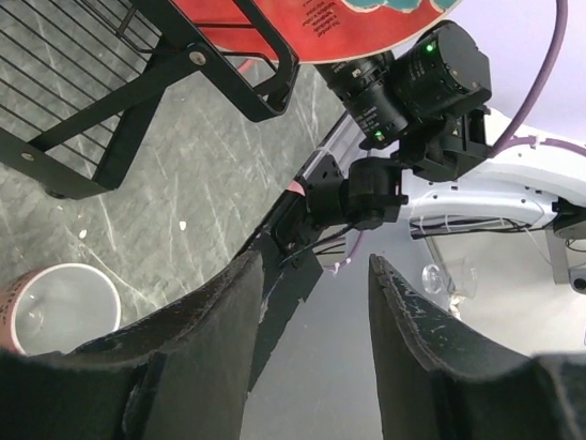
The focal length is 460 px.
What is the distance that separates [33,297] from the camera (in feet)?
1.225

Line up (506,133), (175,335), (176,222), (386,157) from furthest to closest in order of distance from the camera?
(386,157)
(176,222)
(506,133)
(175,335)

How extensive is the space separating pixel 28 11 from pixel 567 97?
2.457ft

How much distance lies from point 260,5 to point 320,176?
0.359 meters

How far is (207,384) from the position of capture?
0.272ft

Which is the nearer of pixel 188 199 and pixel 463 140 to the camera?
pixel 463 140

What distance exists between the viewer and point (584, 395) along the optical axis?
0.031 meters

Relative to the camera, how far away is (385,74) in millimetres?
387

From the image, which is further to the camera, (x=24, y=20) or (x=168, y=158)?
(x=168, y=158)

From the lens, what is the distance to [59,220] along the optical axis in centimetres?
40.1

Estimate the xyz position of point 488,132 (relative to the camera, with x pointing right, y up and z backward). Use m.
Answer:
(0.193, 0.087, -0.438)

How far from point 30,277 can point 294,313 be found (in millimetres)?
369

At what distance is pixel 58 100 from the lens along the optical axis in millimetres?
413

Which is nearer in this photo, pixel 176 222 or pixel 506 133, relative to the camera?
pixel 506 133

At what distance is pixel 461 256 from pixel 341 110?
19.17 inches

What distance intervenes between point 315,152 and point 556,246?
1.725 ft

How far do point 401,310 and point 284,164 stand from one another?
1.860ft

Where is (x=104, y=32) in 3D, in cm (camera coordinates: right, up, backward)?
(-18.1, 18.1, -45.7)

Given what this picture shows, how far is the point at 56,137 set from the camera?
348 millimetres

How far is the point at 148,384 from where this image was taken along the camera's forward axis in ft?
0.187

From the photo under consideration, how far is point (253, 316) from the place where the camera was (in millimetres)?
128

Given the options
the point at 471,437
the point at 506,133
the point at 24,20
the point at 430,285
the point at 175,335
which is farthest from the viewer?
the point at 430,285

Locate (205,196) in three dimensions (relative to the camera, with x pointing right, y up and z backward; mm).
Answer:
(-97, 27, -530)
